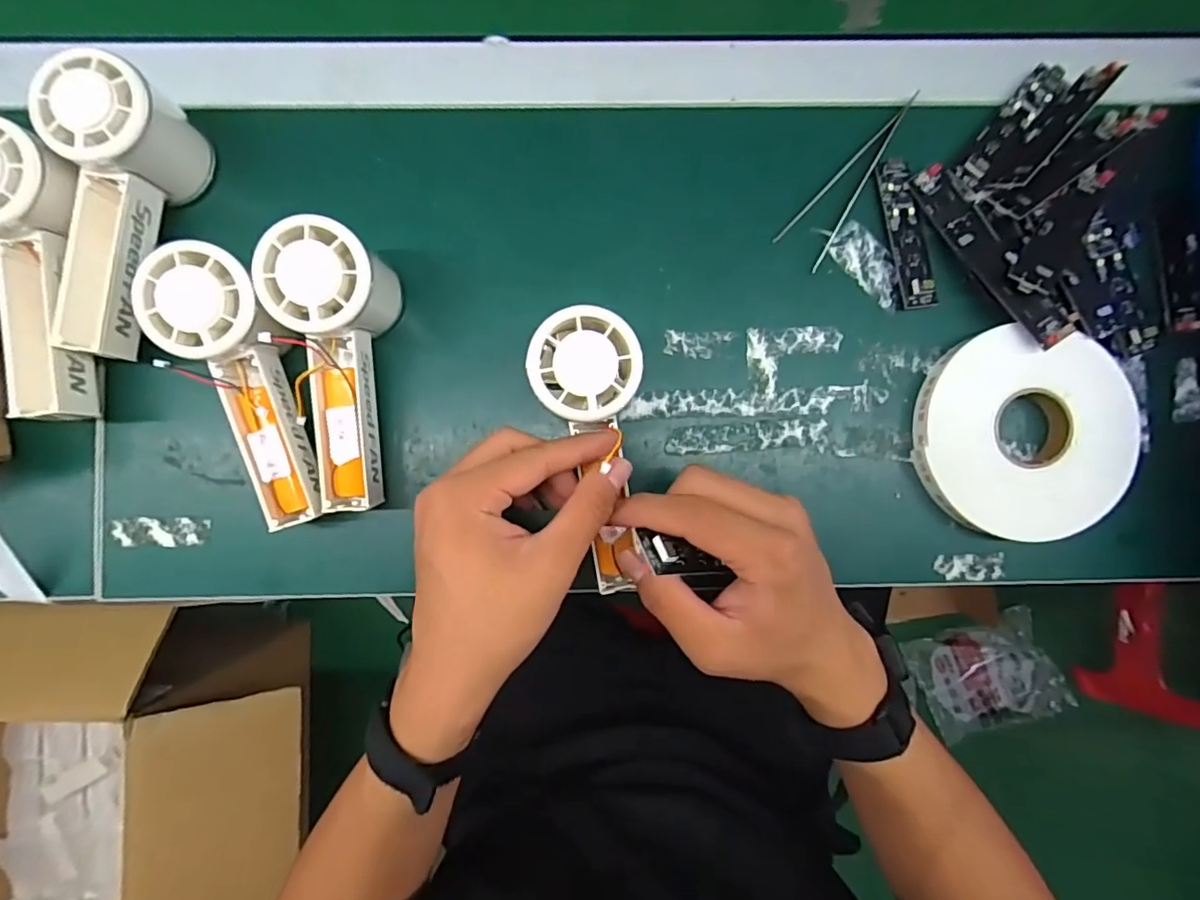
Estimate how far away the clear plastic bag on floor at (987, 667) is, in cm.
108.3
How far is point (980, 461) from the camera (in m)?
0.314
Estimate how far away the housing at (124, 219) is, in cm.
30.1
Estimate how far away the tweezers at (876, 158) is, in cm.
33.0
